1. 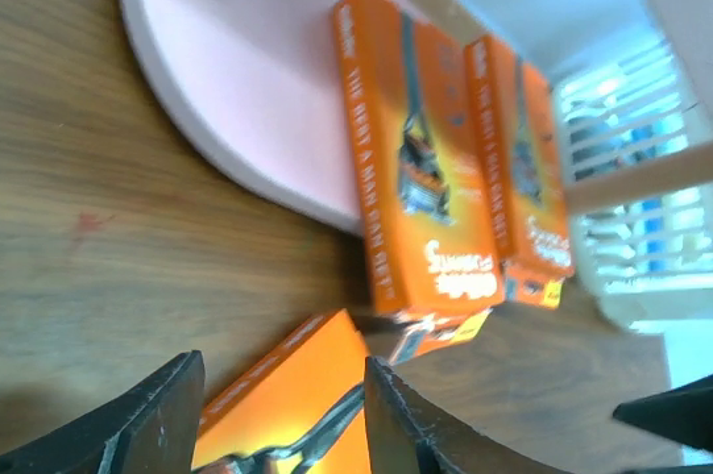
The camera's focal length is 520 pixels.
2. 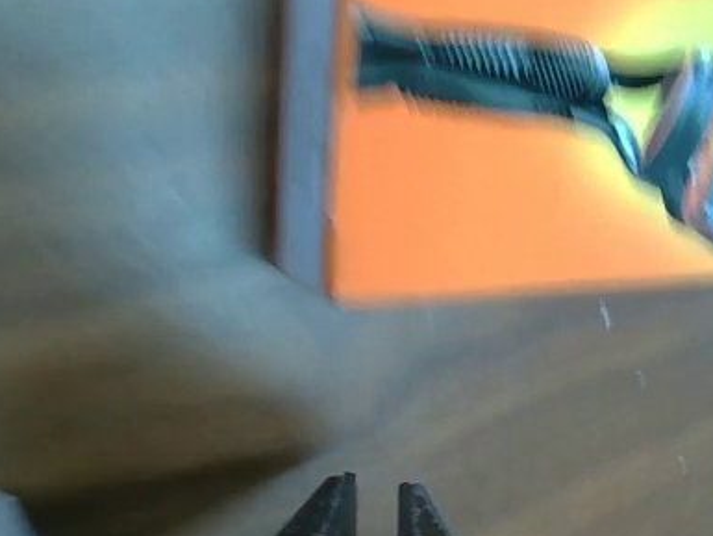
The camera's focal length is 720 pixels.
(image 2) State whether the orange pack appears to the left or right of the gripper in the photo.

right

